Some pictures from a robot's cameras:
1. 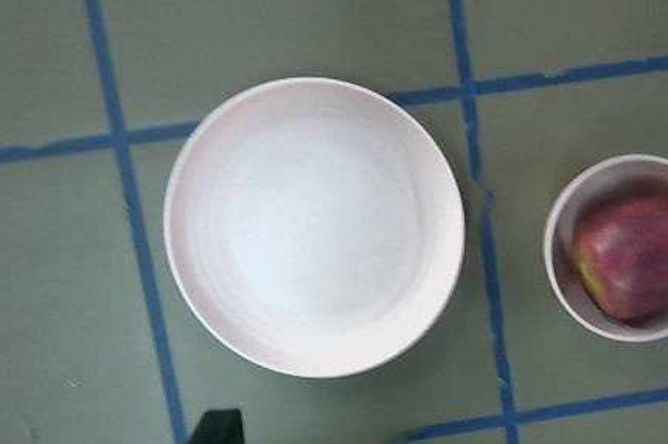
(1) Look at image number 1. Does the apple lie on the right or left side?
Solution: right
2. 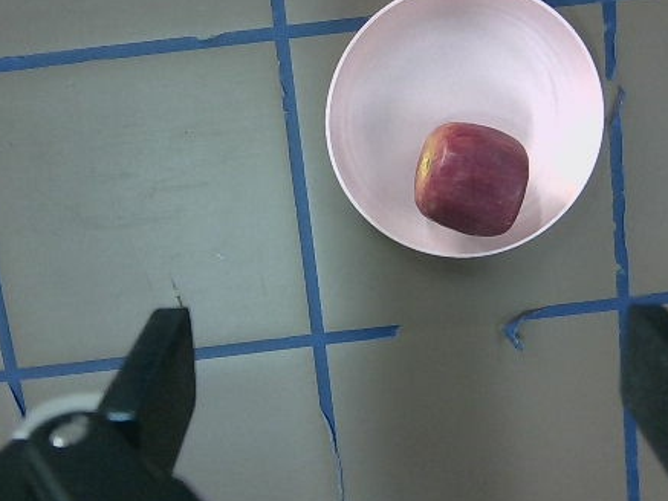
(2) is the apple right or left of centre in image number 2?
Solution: right
